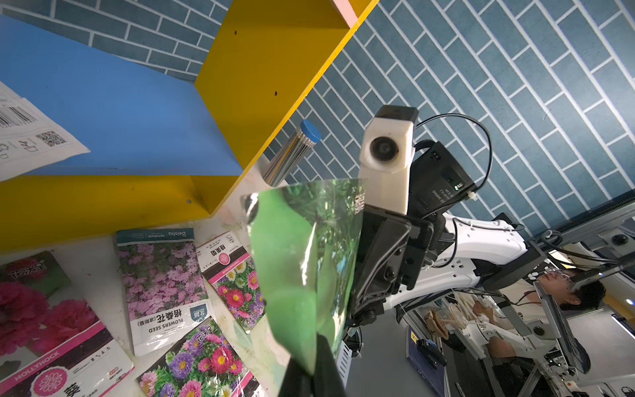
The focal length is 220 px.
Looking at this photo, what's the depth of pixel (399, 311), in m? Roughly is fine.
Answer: Approximately 0.80 metres
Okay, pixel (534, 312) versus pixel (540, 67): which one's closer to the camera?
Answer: Pixel (540, 67)
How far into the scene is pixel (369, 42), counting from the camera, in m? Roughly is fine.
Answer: Approximately 0.61 metres
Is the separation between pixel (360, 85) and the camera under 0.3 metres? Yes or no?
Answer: No
